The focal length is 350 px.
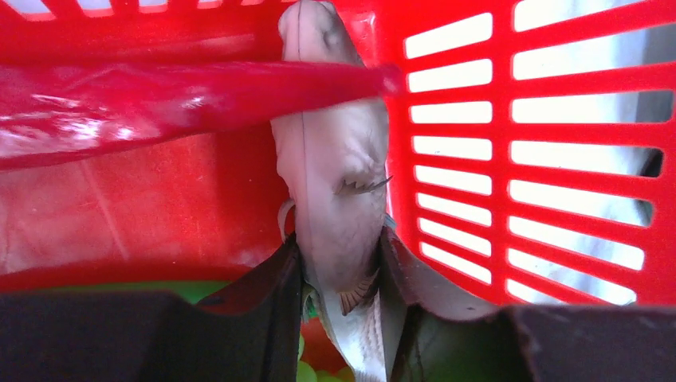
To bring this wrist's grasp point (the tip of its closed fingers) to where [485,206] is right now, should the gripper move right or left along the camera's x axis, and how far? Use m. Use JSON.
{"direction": "right", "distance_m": 0.058}

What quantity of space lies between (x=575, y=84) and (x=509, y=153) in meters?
0.03

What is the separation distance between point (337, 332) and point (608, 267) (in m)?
0.09

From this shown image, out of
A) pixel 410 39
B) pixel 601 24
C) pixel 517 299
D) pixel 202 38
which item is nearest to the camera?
pixel 517 299

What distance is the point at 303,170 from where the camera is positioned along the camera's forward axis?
0.10 m

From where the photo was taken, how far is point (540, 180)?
0.12m

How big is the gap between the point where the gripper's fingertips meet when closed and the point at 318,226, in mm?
43

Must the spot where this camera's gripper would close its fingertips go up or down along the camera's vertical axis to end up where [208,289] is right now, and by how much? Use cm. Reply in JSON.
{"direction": "down", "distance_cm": 2.1}

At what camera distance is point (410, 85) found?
156 millimetres

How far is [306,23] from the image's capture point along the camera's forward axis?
98mm

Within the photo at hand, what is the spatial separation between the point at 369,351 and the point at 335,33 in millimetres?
115

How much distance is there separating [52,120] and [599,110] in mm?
333

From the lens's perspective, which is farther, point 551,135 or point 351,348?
point 351,348

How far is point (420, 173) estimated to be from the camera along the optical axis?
166 millimetres

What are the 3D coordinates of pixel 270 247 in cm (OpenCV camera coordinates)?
(-3.3, 2.6, 15.6)

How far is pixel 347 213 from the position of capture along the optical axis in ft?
0.36

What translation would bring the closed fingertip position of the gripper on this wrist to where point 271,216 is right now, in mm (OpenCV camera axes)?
(-32, -8, 3)

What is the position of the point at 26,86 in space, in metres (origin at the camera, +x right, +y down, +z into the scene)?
(-0.083, -0.027, 0.089)

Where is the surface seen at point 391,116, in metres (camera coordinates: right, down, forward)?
(0.024, -0.037, 0.169)

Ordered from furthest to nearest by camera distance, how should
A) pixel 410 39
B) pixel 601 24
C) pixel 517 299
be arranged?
pixel 410 39
pixel 601 24
pixel 517 299

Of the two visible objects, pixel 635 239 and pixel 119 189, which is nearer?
pixel 635 239

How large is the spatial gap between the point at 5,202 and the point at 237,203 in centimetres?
7.2

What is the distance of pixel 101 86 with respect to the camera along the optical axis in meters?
0.09

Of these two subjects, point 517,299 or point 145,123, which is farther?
point 145,123

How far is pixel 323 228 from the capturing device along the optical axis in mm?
108

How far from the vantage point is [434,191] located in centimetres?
16.2

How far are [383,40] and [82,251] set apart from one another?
0.482ft
